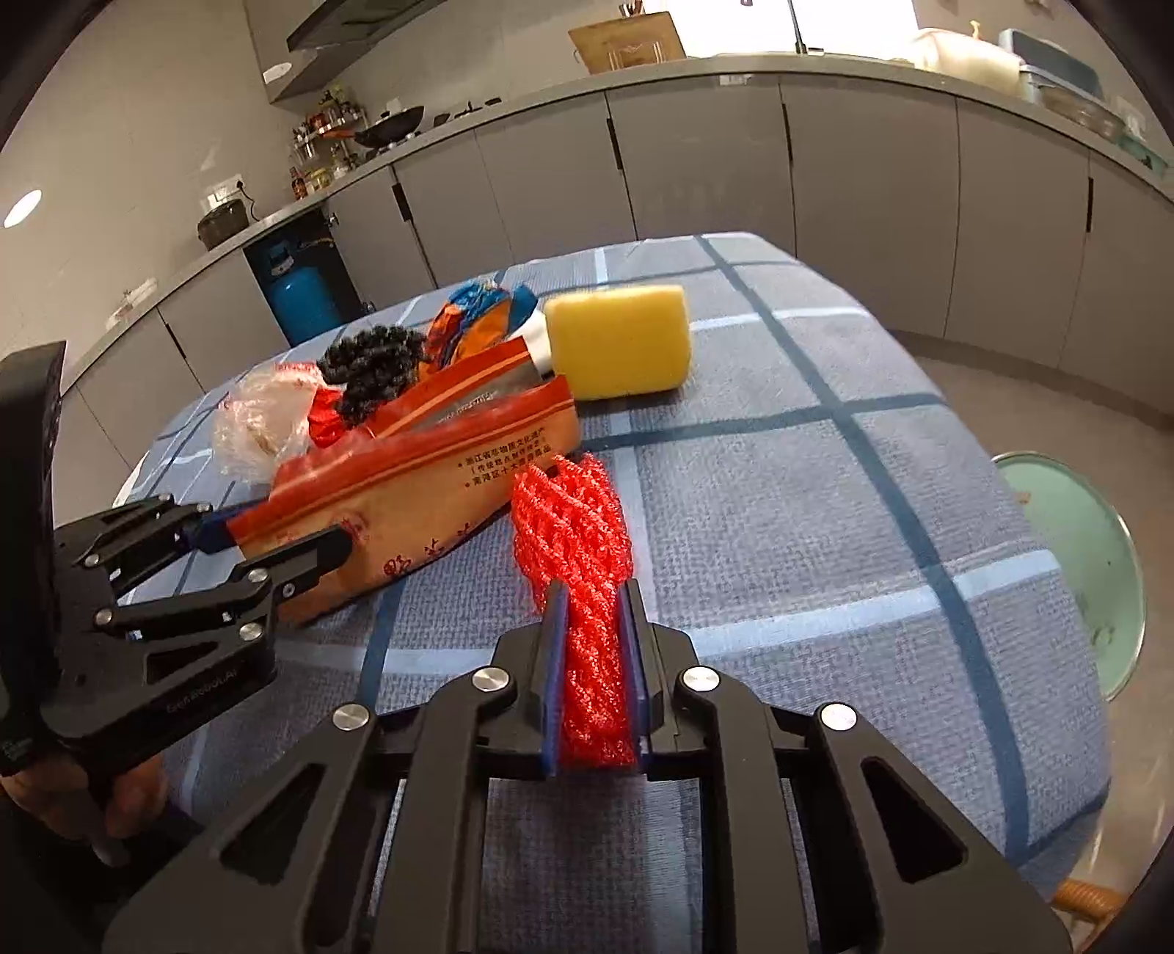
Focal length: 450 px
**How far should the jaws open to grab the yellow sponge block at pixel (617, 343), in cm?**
6.8

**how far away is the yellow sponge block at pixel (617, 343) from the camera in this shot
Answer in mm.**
209

